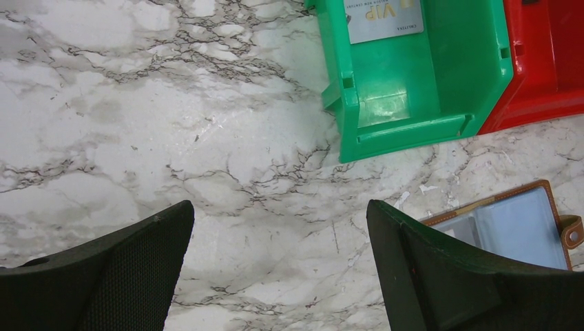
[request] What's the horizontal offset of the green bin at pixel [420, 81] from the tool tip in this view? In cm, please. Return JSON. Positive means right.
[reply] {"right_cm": 12.5}
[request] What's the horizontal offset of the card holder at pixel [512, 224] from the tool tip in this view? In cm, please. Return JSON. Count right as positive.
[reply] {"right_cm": 21.7}
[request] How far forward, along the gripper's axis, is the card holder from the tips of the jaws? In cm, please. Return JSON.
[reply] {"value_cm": 5.8}
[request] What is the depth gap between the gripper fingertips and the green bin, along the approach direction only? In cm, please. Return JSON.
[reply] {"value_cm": 15.6}
